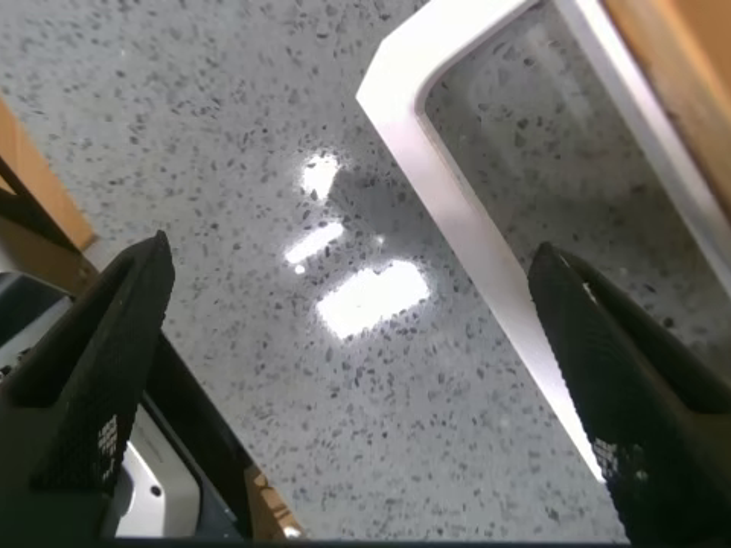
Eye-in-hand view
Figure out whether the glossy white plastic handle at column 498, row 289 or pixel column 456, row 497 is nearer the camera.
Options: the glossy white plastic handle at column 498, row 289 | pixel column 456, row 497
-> the glossy white plastic handle at column 498, row 289
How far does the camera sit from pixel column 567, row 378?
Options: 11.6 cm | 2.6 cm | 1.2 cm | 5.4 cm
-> 11.6 cm
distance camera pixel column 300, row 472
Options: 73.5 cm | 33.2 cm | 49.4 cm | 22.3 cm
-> 22.3 cm
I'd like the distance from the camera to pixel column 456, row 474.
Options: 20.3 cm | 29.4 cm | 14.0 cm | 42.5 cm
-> 20.3 cm
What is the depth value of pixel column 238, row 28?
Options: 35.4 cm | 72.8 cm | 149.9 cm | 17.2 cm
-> 17.2 cm
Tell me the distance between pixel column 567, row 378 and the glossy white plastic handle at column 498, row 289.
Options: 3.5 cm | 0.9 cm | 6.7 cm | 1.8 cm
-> 3.5 cm
